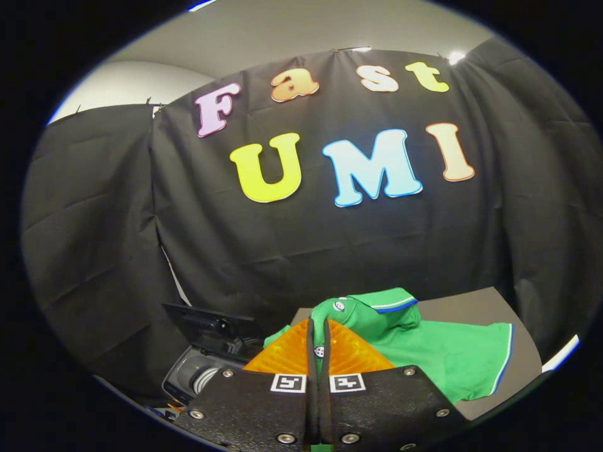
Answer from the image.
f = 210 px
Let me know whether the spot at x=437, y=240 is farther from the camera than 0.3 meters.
yep
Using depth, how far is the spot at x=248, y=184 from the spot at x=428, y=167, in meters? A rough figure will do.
around 0.76 meters
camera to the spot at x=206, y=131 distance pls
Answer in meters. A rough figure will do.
around 0.86 meters
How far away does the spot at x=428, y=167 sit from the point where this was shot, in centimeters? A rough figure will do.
around 68 centimeters
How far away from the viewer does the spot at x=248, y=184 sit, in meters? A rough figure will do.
around 0.87 meters
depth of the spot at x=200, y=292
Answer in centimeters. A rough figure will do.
around 91 centimeters
